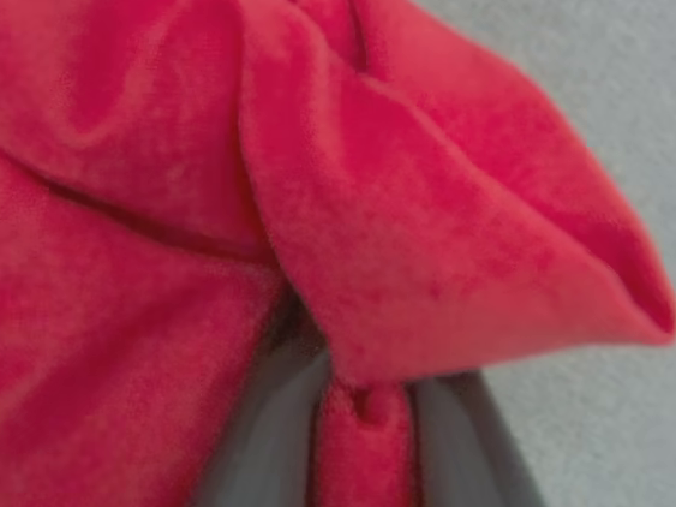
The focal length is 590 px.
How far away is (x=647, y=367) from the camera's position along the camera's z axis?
0.212 metres

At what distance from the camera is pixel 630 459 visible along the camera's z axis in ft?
0.706

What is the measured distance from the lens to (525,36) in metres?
0.169

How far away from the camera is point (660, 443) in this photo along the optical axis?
0.224 meters

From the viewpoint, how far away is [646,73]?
19.7 centimetres
